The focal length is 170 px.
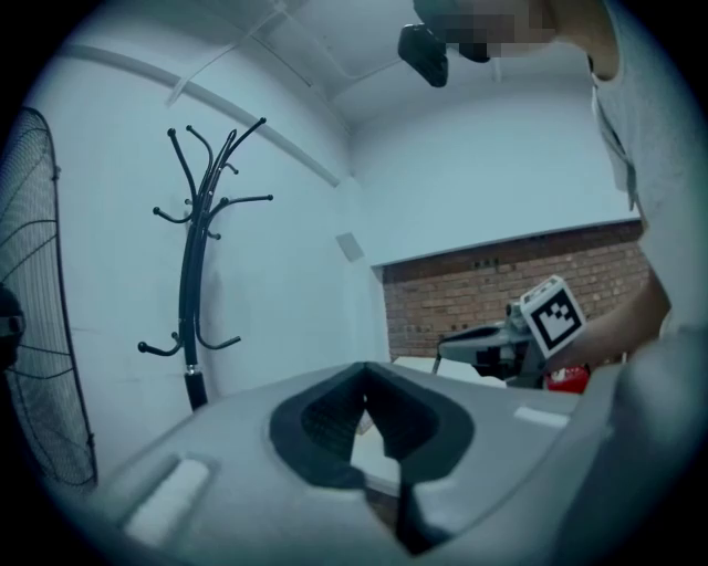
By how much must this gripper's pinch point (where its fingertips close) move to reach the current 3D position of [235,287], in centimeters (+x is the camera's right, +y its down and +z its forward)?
(-50.4, -2.7, 47.2)

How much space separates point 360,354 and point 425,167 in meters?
1.464

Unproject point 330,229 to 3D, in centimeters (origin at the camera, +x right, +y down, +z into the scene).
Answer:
(-20.2, -37.6, 115.6)

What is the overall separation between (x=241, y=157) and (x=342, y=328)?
116.6cm

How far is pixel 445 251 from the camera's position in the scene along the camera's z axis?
3.309 feet

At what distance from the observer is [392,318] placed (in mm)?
1278

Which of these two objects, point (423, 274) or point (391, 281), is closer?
point (423, 274)

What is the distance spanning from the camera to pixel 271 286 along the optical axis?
72.4cm

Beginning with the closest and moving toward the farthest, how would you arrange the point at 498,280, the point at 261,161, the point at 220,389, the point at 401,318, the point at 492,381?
the point at 220,389
the point at 492,381
the point at 261,161
the point at 498,280
the point at 401,318

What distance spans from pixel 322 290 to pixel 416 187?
988 millimetres

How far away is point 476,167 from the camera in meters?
0.861

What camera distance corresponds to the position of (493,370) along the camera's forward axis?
0.176m

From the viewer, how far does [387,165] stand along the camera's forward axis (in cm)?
122.5

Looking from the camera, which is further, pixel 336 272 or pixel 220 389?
pixel 336 272

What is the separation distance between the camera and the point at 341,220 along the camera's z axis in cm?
121.0

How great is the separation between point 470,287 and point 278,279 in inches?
46.36

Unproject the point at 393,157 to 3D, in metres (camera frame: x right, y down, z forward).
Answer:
(0.295, -1.052, 1.203)

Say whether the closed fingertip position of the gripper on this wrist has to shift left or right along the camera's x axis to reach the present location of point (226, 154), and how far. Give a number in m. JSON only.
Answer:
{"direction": "left", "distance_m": 0.430}

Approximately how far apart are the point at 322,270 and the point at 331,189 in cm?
70.8

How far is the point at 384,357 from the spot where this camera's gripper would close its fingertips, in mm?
1206

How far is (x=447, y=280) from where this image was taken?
3.592 ft

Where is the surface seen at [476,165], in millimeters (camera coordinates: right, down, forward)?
(806, -798, 859)

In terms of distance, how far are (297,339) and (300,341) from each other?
0.022 m

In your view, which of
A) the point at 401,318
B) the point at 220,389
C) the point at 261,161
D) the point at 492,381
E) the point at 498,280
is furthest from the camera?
the point at 401,318

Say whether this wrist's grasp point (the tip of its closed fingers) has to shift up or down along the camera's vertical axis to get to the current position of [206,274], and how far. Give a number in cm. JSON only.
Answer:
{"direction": "up", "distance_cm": 7.9}

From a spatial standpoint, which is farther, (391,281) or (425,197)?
(391,281)

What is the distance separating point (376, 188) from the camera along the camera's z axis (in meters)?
1.265
